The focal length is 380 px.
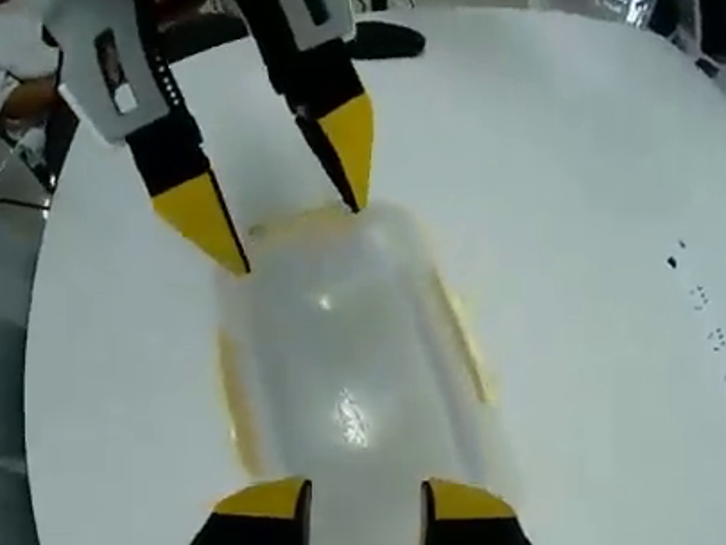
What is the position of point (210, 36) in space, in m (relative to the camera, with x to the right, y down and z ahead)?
(-0.356, -0.568, 0.719)

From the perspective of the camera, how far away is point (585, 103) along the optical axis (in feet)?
1.18

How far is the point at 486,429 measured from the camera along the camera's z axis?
206 mm

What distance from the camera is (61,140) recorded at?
63.2 centimetres

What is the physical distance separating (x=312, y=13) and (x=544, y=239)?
0.24m

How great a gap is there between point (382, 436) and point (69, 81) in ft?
0.74

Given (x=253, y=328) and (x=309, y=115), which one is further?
(x=253, y=328)

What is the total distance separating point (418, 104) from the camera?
0.35 meters

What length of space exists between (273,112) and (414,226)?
200mm

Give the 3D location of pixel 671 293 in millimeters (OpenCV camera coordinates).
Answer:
(262, 12, 242)

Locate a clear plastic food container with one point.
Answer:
[346,377]

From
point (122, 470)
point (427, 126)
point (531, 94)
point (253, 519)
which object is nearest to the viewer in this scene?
point (253, 519)

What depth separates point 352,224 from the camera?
0.919ft

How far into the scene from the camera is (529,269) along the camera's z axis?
257 mm

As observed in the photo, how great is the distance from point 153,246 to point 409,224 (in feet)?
0.69

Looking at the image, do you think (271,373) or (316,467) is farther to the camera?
(271,373)

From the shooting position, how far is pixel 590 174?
30.3 cm

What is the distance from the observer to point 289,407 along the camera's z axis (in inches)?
8.59
